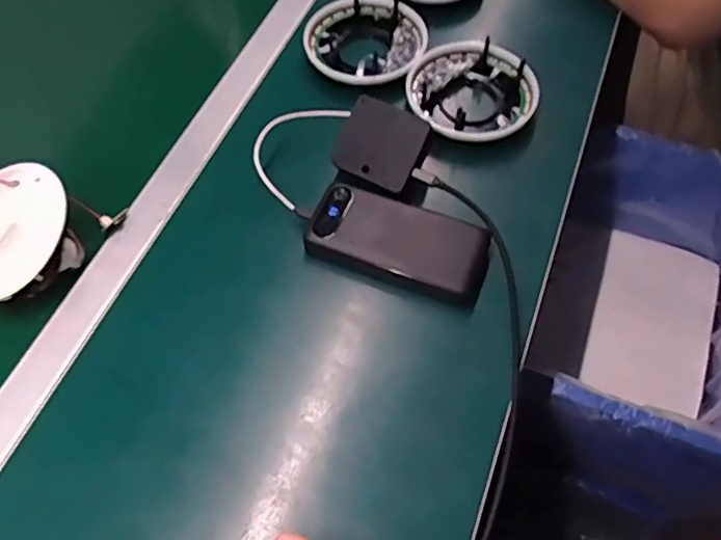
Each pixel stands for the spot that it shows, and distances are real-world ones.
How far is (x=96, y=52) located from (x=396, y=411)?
131.2 centimetres

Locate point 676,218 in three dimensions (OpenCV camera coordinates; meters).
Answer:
(0.461, -0.075, 0.879)

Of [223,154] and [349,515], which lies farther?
[223,154]

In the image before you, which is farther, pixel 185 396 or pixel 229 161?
pixel 229 161

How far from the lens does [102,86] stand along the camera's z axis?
4.820 ft

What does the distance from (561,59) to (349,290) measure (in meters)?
0.362

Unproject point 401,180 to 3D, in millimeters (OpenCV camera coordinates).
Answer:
(38, -83, 554)

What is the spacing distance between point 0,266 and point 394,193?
1.112 feet

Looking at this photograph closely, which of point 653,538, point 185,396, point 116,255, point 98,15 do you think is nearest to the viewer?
point 185,396

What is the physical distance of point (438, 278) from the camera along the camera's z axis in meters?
0.513

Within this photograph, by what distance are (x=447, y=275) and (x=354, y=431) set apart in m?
0.150

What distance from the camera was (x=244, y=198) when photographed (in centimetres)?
56.4

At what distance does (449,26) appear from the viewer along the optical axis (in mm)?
770

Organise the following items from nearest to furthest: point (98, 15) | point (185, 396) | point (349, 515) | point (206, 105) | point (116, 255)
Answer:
1. point (349, 515)
2. point (185, 396)
3. point (116, 255)
4. point (206, 105)
5. point (98, 15)

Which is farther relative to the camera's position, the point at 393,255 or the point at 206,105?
the point at 206,105

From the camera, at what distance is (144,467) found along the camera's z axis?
18.74 inches

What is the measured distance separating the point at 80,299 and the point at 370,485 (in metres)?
0.299

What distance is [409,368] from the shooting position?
1.627 ft

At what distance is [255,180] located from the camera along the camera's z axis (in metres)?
0.560

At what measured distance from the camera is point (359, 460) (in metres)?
0.459

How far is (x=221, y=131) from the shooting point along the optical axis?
0.625m

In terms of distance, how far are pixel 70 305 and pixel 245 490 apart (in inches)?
8.85

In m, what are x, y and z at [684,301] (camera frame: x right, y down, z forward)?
(0.459, 0.045, 0.855)
